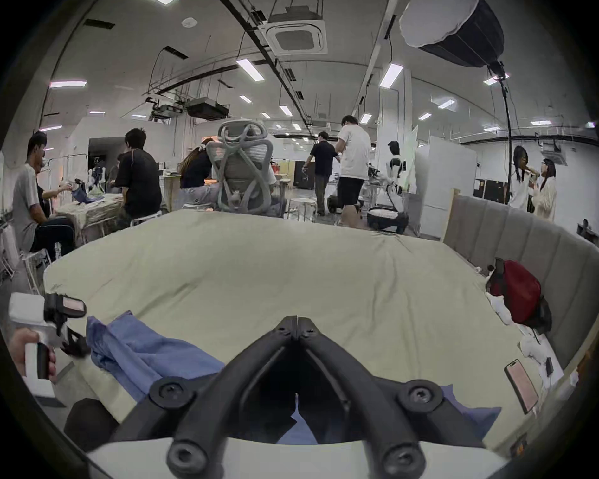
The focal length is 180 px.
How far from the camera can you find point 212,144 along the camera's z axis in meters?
1.081

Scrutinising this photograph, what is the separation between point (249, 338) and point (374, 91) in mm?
7525

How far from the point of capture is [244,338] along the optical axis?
0.301 meters

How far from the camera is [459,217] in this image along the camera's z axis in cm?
80.3

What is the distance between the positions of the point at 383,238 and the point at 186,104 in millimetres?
7481

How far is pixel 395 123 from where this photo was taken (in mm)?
4411

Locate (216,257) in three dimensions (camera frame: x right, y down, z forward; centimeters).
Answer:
(-29.1, 6.2, 59.2)

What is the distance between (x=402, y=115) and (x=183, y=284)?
6.602 m

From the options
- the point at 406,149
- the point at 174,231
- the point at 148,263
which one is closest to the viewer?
the point at 148,263

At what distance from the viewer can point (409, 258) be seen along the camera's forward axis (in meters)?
0.705

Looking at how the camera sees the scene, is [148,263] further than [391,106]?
No

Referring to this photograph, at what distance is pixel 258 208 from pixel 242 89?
7057 millimetres

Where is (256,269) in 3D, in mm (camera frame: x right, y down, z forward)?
(-133, 93, 545)

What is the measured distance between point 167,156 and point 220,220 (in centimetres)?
731.7

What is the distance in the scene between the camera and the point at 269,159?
1.172 m

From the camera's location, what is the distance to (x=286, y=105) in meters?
6.001

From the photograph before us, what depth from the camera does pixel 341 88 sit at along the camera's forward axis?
5.168 m

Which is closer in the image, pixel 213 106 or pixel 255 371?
pixel 255 371

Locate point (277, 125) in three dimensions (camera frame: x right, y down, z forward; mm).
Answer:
(-983, -4982, 6860)

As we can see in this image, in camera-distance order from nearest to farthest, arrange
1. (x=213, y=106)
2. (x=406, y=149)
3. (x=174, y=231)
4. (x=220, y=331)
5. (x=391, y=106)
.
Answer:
(x=220, y=331) < (x=174, y=231) < (x=406, y=149) < (x=391, y=106) < (x=213, y=106)

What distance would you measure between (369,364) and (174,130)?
8.681 m

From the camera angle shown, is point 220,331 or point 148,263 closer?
point 220,331

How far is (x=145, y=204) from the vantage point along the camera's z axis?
1101 mm
